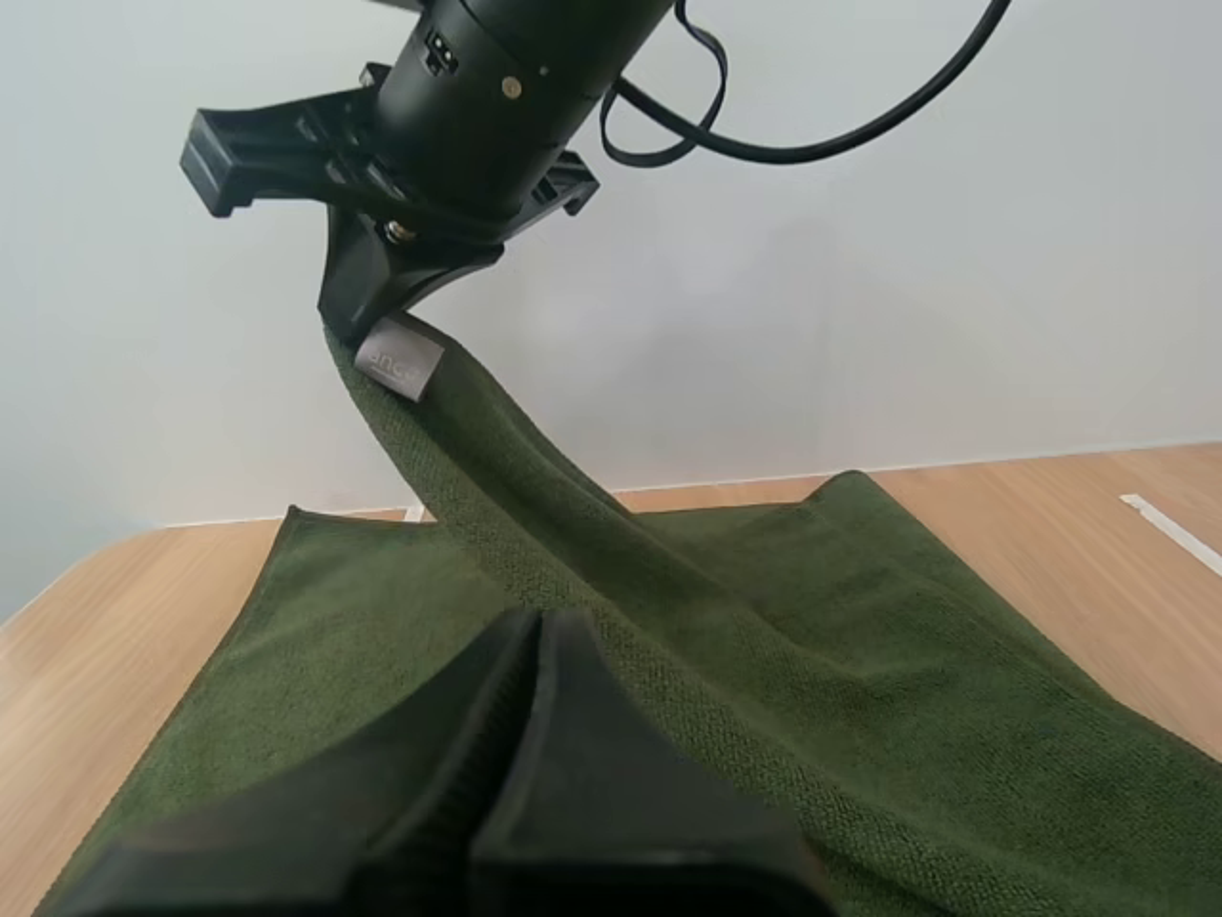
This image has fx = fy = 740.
Pushing it away from the image centre, which direction does the towel near x=896, y=650 go: right or left?
Right.
If the camera turned away from the towel near x=896, y=650 by mistake, from which edge of the view would the towel near x=896, y=650 leave, left or right?
Right.
